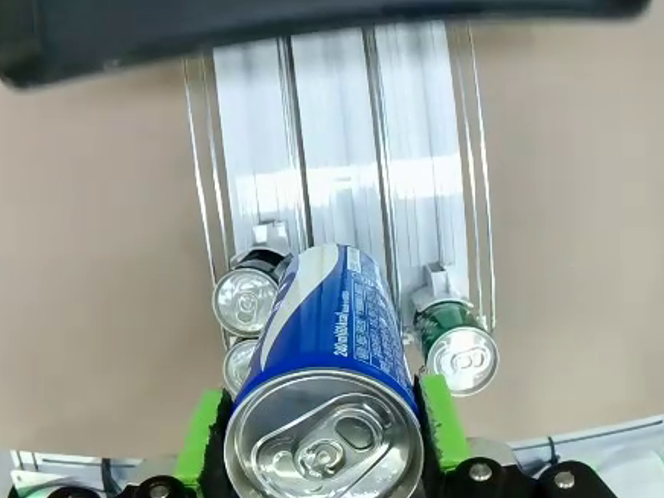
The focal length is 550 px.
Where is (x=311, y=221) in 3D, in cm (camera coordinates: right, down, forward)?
(-1.9, -2.5, 50.3)

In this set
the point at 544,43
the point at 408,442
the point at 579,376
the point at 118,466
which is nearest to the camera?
the point at 408,442

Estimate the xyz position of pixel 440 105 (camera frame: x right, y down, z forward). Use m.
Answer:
(0.100, -0.129, 0.483)

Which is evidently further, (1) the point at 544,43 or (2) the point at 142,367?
(2) the point at 142,367

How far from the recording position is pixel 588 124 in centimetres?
48.6

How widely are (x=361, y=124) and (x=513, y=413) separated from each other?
32.7 centimetres

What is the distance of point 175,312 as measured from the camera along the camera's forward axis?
20.83 inches

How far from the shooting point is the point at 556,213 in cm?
50.0

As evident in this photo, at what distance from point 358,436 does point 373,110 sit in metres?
0.400

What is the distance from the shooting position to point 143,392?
54.5cm

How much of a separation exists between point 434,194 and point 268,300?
19.3cm

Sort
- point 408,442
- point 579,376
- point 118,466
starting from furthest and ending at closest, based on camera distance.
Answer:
point 118,466, point 579,376, point 408,442

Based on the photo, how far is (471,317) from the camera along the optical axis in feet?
1.318

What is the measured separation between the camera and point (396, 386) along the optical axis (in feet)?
0.413

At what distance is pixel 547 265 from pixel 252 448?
1.473 ft

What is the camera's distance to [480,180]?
496 mm

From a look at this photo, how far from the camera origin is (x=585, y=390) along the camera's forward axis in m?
0.528

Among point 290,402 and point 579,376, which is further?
point 579,376

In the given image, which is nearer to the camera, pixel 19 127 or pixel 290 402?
pixel 290 402

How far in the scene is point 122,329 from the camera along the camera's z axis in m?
0.534

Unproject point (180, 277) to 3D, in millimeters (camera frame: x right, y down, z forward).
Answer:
(-147, 28, 523)

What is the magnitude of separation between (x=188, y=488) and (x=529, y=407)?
0.499m

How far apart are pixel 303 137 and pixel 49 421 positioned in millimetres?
429
